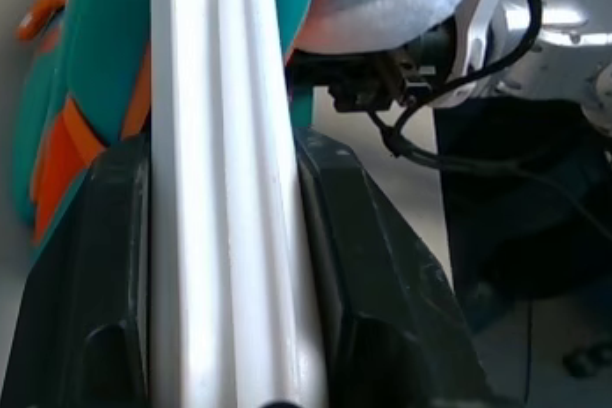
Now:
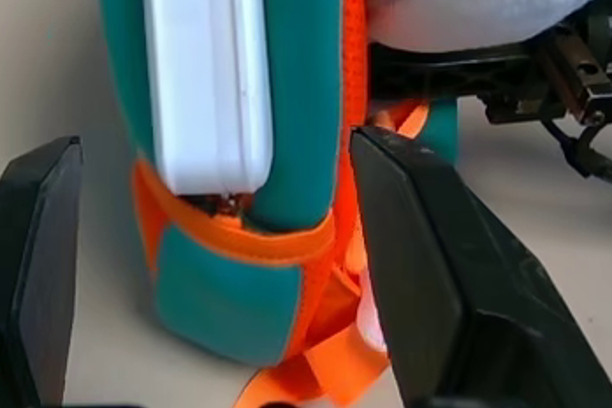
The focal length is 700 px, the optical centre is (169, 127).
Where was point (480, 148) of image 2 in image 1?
hidden
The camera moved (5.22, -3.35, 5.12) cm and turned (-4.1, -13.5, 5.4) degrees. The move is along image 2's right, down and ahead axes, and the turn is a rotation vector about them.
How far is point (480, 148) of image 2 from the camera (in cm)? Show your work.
In image 1: hidden, so can't triangulate
Estimated depth ≈ 41.2 cm
